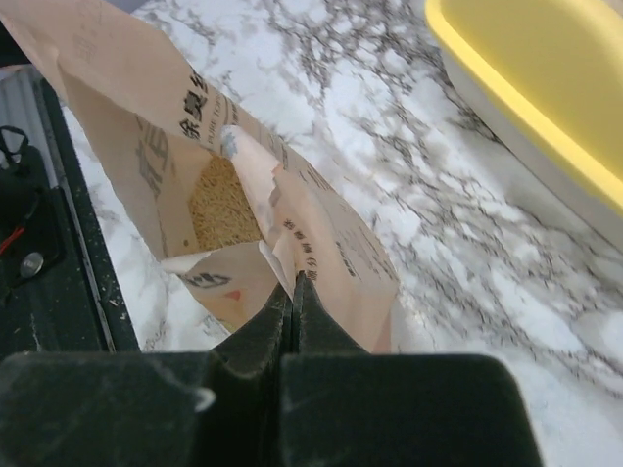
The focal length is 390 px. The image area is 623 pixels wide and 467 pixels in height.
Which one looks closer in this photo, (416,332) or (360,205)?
(416,332)

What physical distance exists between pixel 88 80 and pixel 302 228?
0.323ft

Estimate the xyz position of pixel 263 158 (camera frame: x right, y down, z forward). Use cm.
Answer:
(-2.0, -3.1, 16.1)

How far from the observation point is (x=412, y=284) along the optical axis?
30.9cm

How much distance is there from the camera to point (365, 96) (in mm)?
400

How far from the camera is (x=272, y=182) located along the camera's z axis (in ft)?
0.506

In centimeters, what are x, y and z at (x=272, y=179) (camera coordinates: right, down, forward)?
(-1.6, -2.2, 15.5)

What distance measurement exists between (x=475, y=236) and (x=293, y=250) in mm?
214

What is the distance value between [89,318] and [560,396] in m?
0.412

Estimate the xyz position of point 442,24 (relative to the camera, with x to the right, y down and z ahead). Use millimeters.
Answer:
(102, -162, 297)

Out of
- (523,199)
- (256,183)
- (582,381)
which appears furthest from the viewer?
(523,199)

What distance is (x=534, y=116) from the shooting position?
247 millimetres

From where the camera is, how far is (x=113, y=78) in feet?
0.501

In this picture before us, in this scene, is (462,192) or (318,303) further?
(462,192)

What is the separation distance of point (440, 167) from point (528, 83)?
108 millimetres

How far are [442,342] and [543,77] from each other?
190mm

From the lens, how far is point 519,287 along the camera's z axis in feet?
0.941

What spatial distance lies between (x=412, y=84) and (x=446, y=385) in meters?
0.405

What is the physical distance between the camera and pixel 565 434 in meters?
0.244

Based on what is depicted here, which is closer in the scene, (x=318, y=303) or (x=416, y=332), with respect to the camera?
(x=318, y=303)

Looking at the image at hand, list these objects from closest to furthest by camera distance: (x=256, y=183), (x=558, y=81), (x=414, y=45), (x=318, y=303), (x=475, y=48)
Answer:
1. (x=318, y=303)
2. (x=256, y=183)
3. (x=558, y=81)
4. (x=475, y=48)
5. (x=414, y=45)

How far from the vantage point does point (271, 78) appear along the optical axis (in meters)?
0.449

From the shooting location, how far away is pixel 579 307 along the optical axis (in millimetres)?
271
